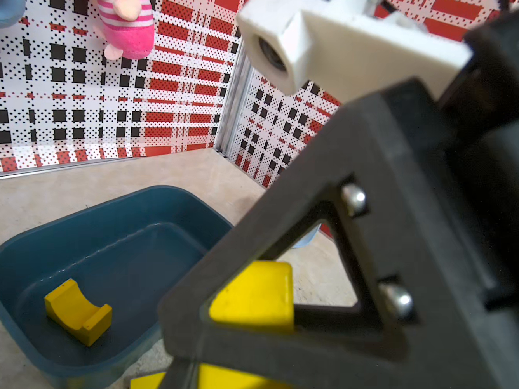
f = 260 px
> Tell me how long the chunky yellow block near <83, 318> is, end to end.
~2.5 inches
> depth of the chunky yellow block near <83, 318>
~10.3 inches
